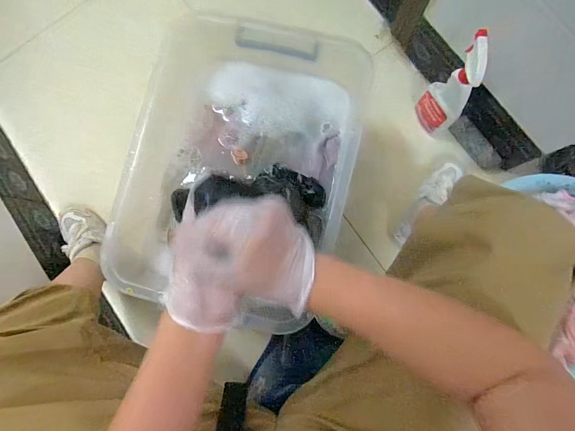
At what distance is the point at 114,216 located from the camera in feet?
1.70

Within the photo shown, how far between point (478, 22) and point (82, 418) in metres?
0.85

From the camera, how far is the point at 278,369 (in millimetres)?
585

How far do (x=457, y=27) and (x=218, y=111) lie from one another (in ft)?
1.60

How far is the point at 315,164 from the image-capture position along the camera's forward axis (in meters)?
0.61

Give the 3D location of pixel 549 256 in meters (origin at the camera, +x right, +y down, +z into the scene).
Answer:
(0.255, 0.040, 0.319)

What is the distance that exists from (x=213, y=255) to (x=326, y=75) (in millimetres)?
455

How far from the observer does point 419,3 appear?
0.69 meters

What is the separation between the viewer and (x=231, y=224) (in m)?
0.25

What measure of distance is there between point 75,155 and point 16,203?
0.18m

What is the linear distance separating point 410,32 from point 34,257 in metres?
0.98

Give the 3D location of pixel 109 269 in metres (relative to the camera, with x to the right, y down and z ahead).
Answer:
(-0.278, 0.085, 0.514)

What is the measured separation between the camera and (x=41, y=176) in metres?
0.86

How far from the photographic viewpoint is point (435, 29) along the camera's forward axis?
2.262ft

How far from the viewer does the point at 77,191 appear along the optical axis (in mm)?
854

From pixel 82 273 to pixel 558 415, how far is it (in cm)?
75.5

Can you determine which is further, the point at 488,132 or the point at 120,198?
the point at 488,132

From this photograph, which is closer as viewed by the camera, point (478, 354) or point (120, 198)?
point (478, 354)

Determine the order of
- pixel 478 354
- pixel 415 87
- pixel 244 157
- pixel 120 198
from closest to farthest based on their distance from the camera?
pixel 478 354 → pixel 120 198 → pixel 244 157 → pixel 415 87

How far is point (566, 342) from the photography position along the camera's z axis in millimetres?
553

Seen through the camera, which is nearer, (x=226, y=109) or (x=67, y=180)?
(x=226, y=109)

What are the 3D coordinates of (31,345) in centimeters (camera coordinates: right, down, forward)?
(-32.7, 16.5, 41.8)

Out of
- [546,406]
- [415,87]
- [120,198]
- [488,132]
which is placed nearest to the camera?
[546,406]
